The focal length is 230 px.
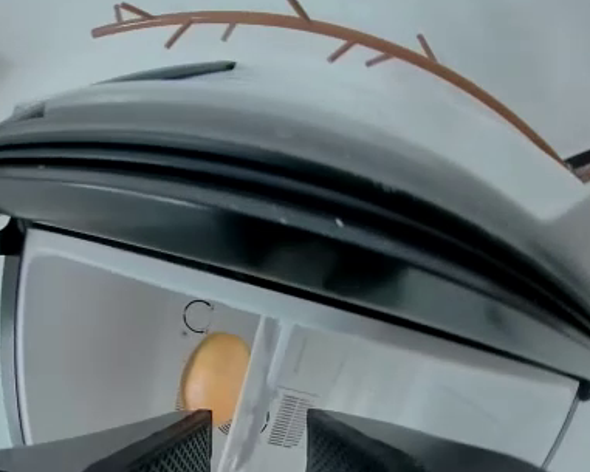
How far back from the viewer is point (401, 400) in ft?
0.935

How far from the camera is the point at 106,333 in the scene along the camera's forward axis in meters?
0.236

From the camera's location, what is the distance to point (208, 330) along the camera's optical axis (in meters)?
0.273

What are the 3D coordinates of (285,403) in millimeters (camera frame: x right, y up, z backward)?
(-7, -231, -272)

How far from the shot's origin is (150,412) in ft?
0.766

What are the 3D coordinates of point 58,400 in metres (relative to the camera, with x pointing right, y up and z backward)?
(-0.348, -0.221, -0.180)

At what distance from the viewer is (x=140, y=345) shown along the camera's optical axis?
0.248 meters

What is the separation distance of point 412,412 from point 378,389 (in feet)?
0.224

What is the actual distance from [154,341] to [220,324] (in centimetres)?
9.8

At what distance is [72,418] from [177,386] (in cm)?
18.9

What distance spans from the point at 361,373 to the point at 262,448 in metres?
0.189

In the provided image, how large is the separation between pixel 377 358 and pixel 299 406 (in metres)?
0.131

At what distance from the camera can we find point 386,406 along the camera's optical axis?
0.924ft

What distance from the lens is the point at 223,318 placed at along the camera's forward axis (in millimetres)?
278

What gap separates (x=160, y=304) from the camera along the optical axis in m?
0.266

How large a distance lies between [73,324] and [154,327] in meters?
0.124

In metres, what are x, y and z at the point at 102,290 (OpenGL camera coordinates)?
(-0.257, -0.060, -0.246)

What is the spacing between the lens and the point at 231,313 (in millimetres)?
280
